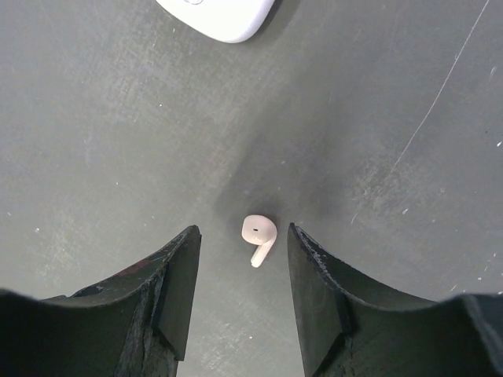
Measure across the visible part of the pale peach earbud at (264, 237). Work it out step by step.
Physical size ≈ 1.6 cm
Endpoints: (248, 243), (278, 233)
Size in pixels = √((278 - 248)² + (243 - 233)²) = 32 px
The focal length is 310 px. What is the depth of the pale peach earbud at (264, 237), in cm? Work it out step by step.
Depth = focal length · physical size / size in pixels = 310 · 1.6 / 32 = 15.5 cm
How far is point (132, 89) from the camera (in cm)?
15.7
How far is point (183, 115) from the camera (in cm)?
15.6
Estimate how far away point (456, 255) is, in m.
0.153
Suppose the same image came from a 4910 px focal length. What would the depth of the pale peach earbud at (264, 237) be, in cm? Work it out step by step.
Depth = focal length · physical size / size in pixels = 4910 · 1.6 / 32 = 245.5 cm
